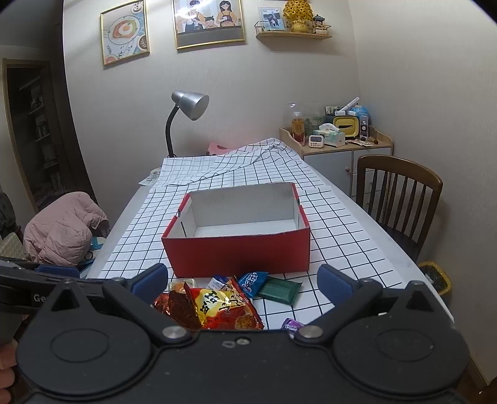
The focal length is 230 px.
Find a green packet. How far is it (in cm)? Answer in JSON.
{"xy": [282, 291], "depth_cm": 40.4}
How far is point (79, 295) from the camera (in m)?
0.065
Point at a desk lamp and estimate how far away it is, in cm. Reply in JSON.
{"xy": [194, 104], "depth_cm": 94.1}
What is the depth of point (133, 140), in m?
1.236
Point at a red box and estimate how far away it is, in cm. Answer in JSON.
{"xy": [233, 244], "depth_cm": 41.7}
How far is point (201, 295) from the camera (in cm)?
30.6
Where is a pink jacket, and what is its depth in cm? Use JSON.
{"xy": [57, 236], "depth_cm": 87.3}
